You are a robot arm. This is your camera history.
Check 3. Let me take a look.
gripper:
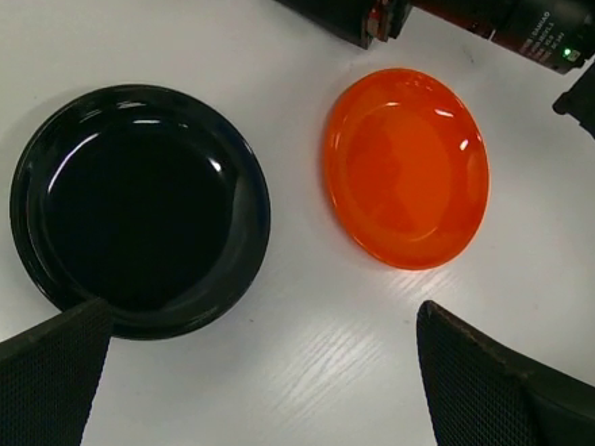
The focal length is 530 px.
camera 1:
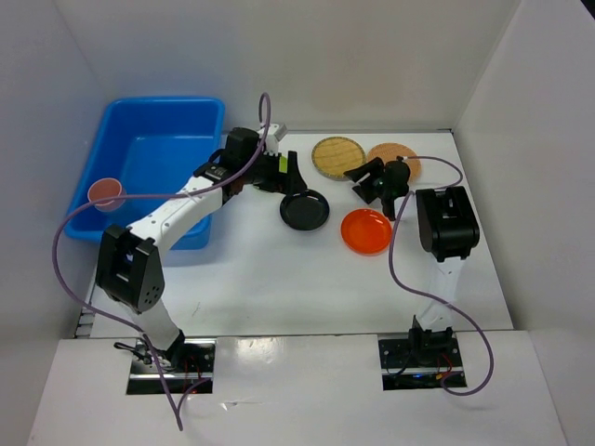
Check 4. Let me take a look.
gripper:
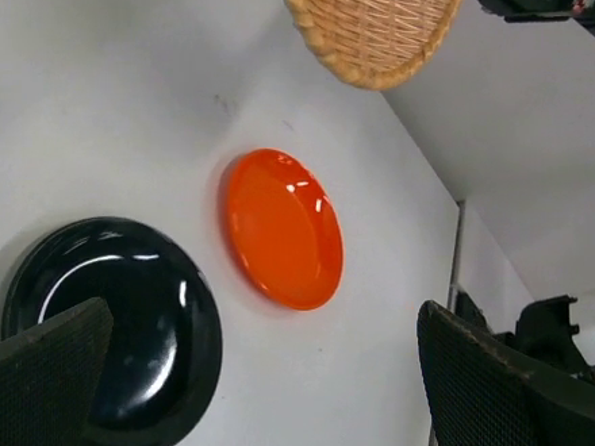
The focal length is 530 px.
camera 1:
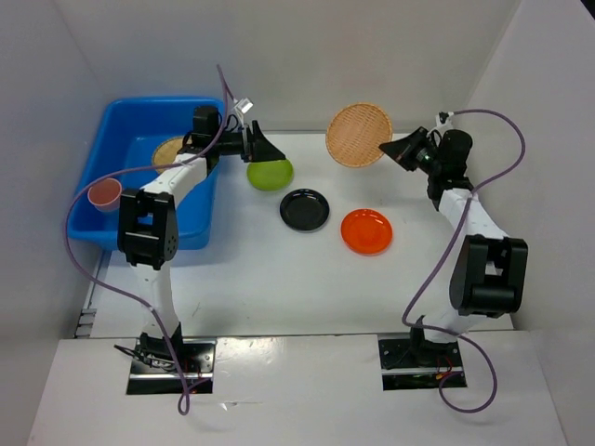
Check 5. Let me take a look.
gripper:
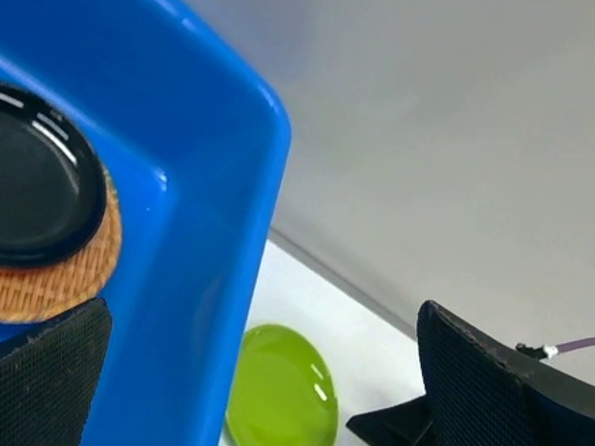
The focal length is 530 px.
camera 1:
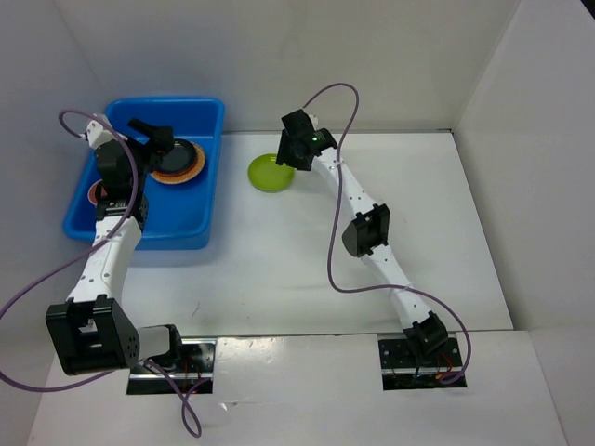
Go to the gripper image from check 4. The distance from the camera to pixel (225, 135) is 47.6 cm.
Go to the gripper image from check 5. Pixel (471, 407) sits 10.3 cm from the camera.
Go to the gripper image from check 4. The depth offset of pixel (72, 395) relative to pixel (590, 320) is -45.5 cm.
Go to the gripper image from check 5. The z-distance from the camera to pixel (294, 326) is 58.6 cm.
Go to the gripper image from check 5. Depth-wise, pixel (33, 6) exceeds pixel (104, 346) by 28.3 cm.
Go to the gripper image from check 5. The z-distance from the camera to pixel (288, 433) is 51.0 cm.
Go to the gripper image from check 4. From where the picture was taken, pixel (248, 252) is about 44.0 cm away.
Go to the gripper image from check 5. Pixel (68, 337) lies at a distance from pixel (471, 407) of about 8.7 cm.
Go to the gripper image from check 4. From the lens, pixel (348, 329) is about 52.3 cm away.
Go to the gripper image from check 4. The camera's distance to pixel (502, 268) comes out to 90.3 cm.
